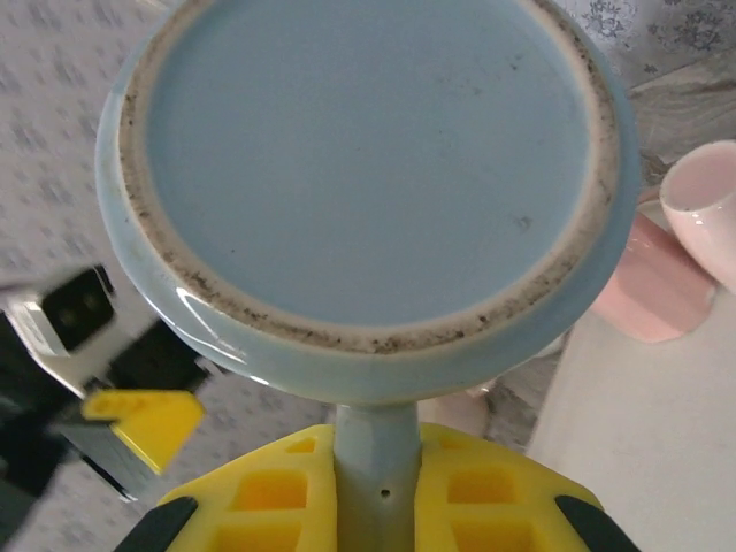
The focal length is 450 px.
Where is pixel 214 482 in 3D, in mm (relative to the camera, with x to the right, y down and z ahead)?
(-23, 31, 67)

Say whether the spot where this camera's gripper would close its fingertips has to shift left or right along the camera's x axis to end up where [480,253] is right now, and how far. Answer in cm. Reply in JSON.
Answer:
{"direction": "right", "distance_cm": 1.8}

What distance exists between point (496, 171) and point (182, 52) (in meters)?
0.065

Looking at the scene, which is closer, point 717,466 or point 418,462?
point 418,462

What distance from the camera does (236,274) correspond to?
0.236 feet

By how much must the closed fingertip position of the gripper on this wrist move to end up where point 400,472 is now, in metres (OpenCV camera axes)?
(0.004, -0.005, -0.024)

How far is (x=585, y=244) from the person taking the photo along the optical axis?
7.5 centimetres

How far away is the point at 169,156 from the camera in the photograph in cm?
7.9

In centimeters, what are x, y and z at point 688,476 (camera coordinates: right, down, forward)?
(21.8, 13.7, 30.4)

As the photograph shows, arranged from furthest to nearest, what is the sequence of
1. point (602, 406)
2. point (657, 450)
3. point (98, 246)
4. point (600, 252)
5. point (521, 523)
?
point (98, 246), point (602, 406), point (657, 450), point (600, 252), point (521, 523)

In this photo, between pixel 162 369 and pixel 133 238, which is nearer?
pixel 133 238

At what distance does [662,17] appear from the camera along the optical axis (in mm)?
435

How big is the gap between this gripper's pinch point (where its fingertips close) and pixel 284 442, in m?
0.021

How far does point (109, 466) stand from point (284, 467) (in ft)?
0.697

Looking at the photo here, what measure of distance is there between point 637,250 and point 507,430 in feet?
0.757

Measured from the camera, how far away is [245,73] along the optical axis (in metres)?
0.087

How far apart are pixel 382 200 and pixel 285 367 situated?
0.108 ft

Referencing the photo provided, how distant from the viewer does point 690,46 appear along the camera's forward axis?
0.450 meters

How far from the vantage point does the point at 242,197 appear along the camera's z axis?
7.8 cm

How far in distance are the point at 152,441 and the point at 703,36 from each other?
578 mm

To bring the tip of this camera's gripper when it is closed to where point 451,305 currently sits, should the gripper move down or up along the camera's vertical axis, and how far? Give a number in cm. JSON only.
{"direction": "up", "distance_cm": 3.1}

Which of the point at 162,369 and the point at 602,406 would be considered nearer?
the point at 162,369

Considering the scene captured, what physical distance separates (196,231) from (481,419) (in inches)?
18.19

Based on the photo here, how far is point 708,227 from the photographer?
27.5cm

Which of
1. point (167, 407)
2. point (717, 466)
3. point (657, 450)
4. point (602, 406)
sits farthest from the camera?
point (602, 406)

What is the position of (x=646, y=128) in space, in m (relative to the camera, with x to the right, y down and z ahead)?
(0.298, -0.160, 0.478)

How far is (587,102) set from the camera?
3.29 inches
